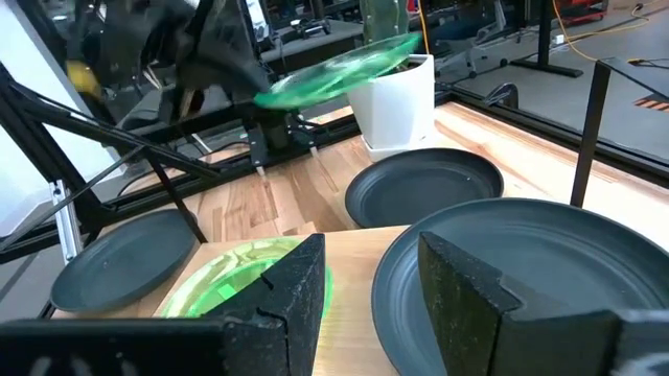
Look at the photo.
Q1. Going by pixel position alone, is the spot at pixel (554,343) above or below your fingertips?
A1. below

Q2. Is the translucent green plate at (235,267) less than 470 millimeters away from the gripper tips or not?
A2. yes

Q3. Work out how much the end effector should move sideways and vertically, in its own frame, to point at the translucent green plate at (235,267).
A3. left: 12.0 centimeters / down: 14.4 centimeters

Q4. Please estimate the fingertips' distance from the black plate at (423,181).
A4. approx. 39.0 centimeters

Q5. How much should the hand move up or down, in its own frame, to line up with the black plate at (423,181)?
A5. down: 10.5 centimeters

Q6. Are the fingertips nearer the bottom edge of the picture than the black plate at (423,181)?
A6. yes

